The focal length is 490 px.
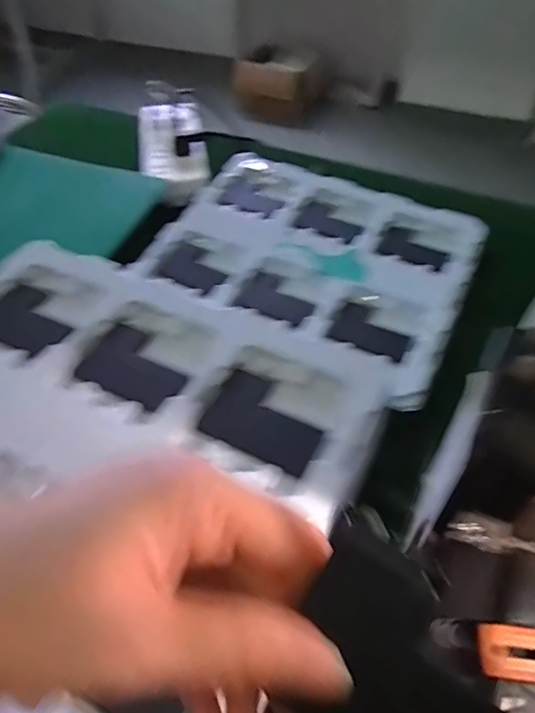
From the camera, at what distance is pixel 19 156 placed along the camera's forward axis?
65.9 centimetres

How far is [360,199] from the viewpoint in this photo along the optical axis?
598 millimetres

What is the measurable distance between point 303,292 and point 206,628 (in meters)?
0.406

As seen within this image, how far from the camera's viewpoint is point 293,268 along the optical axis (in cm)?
52.9

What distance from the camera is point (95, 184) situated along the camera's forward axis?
23.59 inches

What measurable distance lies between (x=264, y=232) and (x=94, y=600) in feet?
1.606

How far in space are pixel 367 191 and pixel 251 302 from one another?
0.236 m

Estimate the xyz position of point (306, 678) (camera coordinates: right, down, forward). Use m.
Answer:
(0.010, 0.084, 0.129)

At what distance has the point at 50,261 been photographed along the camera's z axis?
409 mm

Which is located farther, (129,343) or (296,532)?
(129,343)

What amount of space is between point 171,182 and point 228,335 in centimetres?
33.1

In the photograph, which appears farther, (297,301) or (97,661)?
(297,301)

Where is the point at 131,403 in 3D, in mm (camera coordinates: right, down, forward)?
(-87, 30, 315)

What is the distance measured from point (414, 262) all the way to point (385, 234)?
4.9cm

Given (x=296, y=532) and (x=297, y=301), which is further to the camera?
(x=297, y=301)

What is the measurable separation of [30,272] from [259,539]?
0.347 m

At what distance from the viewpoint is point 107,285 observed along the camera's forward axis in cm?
39.0

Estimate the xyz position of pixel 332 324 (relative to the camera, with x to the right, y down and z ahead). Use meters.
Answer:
(0.062, -0.031, 0.470)

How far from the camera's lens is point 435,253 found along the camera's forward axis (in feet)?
1.809

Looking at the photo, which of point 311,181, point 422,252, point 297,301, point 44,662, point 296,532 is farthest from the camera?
point 311,181

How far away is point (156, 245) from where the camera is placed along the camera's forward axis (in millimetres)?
551

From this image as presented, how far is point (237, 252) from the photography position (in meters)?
0.548

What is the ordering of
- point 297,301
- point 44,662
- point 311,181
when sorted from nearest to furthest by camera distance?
point 44,662, point 297,301, point 311,181
